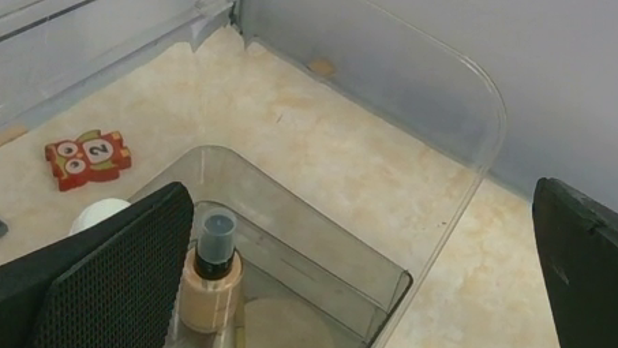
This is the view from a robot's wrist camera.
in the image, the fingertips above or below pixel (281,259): above
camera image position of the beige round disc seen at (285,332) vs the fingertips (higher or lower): lower
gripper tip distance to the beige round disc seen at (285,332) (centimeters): 31.8
